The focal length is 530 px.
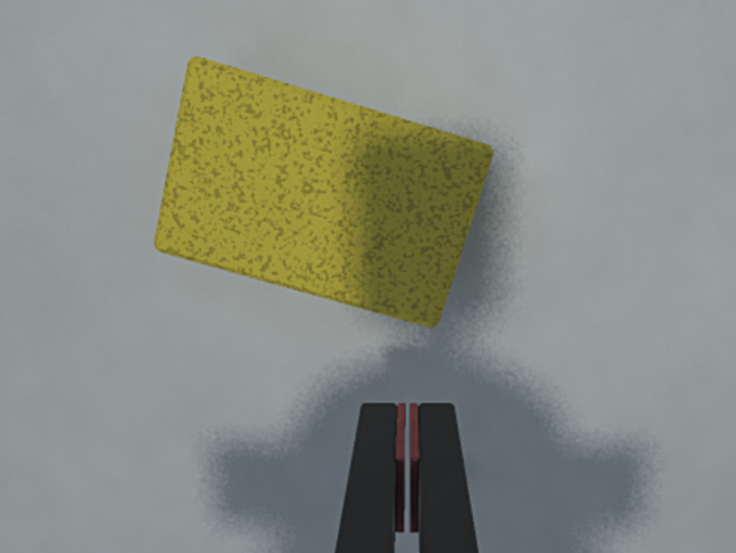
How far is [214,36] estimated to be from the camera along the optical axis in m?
0.172

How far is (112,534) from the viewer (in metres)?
0.226

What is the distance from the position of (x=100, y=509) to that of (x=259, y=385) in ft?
0.279

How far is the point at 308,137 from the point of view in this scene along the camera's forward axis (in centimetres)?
15.1

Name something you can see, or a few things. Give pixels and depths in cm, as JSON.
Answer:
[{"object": "sponge", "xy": [317, 193], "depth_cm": 15.5}]

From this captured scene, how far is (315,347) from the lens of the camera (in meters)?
0.198

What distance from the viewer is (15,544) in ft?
0.758

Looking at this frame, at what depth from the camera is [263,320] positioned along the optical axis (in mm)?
197

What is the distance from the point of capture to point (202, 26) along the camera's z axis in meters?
0.171

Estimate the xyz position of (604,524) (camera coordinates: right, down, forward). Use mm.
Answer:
(94, 98, 208)

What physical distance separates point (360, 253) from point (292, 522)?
0.124m

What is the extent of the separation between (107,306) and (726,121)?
22.3 centimetres

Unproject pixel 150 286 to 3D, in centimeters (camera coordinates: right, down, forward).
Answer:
(-7.7, 0.3, 19.7)

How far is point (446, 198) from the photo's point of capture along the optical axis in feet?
0.498
